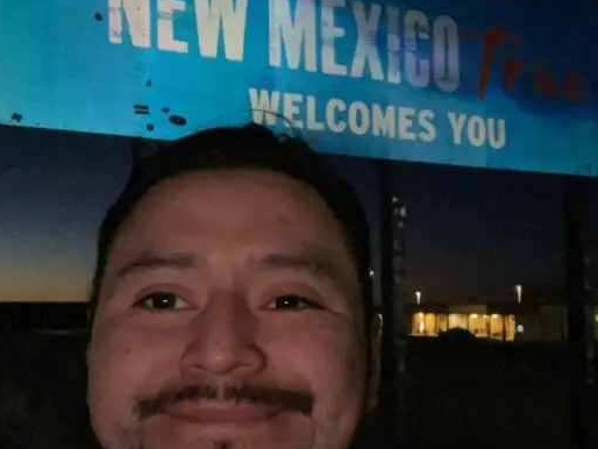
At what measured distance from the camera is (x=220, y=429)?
4.75ft

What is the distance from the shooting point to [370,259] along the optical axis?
1.99 meters

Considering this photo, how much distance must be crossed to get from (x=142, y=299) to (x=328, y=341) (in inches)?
15.8

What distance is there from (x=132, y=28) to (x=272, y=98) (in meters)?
0.82

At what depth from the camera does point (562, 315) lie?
39.3 metres

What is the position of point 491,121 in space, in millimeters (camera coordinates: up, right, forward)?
(686, 1285, 5105)

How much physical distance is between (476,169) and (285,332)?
3784 millimetres

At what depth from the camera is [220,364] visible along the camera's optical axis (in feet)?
4.82

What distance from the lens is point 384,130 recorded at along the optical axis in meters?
4.72

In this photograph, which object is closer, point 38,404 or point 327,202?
point 327,202

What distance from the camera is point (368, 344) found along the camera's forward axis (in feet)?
5.91

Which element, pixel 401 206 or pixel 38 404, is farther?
pixel 38 404

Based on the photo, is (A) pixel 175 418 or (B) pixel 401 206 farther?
(B) pixel 401 206

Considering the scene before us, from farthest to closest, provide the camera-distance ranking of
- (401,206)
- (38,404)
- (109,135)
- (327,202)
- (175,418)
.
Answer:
(38,404)
(401,206)
(109,135)
(327,202)
(175,418)

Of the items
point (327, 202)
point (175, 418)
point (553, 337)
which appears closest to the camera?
point (175, 418)

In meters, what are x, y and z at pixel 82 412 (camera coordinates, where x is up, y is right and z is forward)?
(-0.53, -0.61, 2.17)

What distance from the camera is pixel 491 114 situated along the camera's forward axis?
5.10 metres

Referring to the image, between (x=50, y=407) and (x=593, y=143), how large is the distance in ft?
28.6

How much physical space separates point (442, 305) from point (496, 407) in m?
43.5

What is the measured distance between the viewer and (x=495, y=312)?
152ft

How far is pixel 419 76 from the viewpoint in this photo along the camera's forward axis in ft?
15.9

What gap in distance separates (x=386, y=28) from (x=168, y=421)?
370 centimetres

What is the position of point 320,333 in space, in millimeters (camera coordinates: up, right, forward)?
(-226, 45, 1586)
